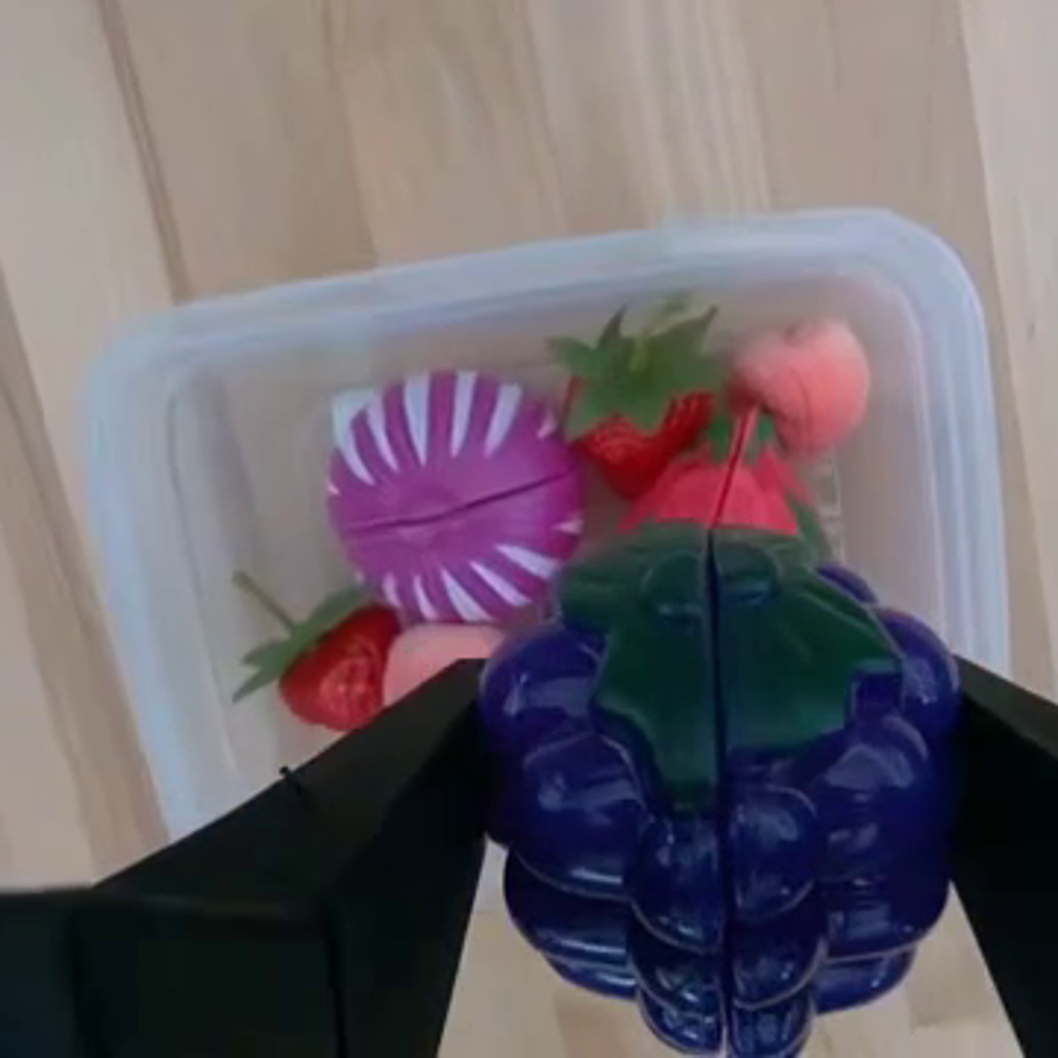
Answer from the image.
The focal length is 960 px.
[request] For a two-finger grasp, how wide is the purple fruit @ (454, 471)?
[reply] 0.051 meters.
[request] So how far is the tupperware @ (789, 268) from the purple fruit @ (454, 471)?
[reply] 0.075 meters.
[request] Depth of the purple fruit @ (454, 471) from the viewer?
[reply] 0.190 meters.
